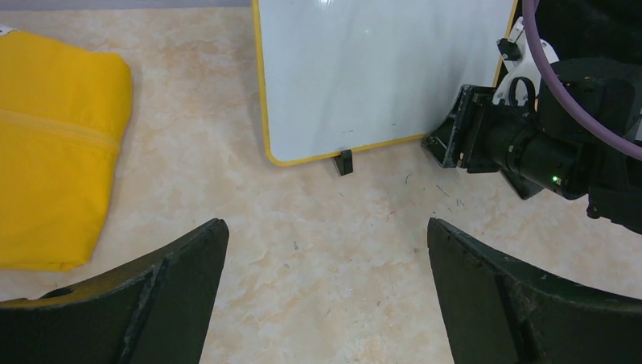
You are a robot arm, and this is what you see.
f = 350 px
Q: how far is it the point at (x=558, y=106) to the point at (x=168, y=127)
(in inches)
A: around 16.3in
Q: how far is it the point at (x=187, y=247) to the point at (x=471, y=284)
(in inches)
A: around 3.5in
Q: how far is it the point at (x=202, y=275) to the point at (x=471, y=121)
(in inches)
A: around 14.2in
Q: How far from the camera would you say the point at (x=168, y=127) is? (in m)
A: around 0.433m
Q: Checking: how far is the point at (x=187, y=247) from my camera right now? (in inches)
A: around 4.4in
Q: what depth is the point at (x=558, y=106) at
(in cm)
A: around 28.0cm
